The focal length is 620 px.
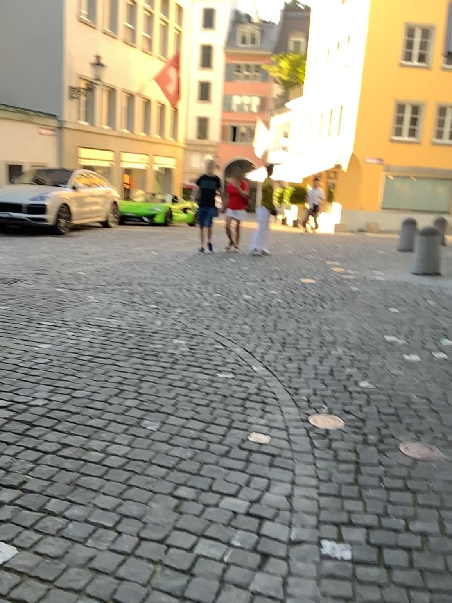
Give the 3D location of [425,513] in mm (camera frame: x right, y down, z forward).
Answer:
(777, 824, 2410)

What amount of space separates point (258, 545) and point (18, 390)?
1.80 metres

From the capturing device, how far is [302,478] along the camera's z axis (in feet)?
8.81

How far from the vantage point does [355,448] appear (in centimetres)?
299

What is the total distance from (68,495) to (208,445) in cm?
77

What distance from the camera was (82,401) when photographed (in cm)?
333

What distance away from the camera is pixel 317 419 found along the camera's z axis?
10.8 ft

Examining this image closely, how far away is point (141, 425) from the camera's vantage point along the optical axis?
3.09m

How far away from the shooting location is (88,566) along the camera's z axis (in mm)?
1970

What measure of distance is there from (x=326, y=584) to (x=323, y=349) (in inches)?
109

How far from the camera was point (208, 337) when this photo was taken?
4.90 meters

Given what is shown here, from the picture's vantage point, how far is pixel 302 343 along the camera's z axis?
15.9 feet

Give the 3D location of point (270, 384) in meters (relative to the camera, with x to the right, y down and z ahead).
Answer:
(0.28, 0.52, 3.89)

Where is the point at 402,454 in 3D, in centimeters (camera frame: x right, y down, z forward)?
(83, 72, 292)

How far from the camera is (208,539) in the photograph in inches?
86.0
